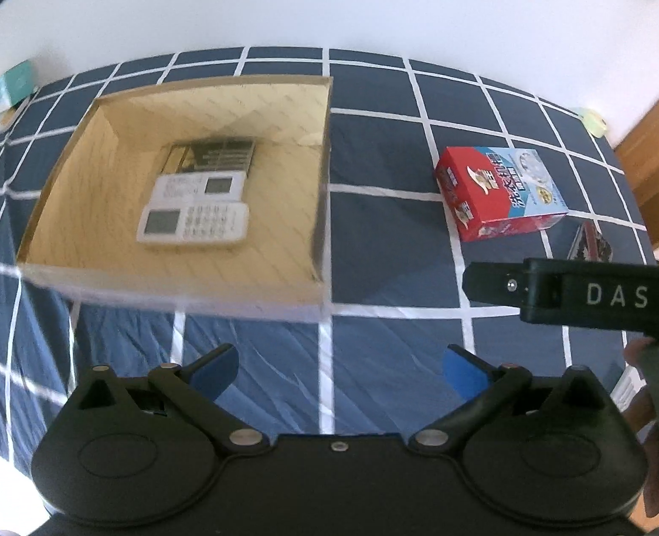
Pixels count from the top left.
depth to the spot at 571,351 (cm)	31.4
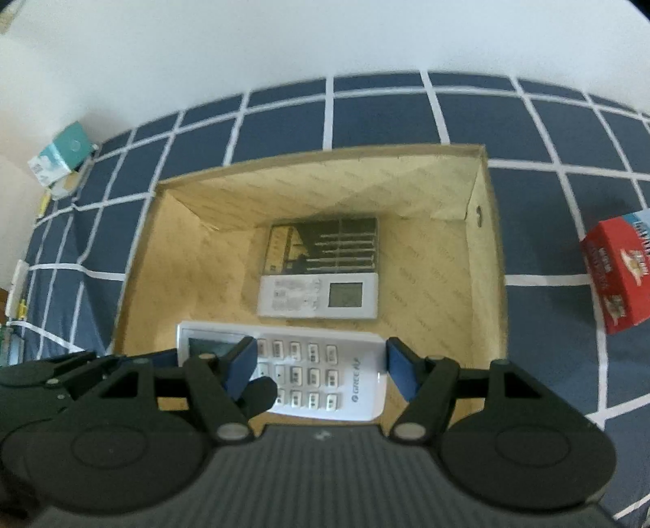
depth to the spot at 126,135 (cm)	55.9
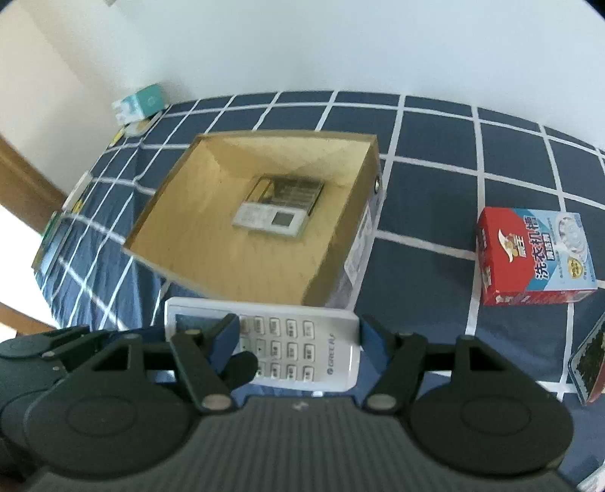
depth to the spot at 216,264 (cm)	43.3
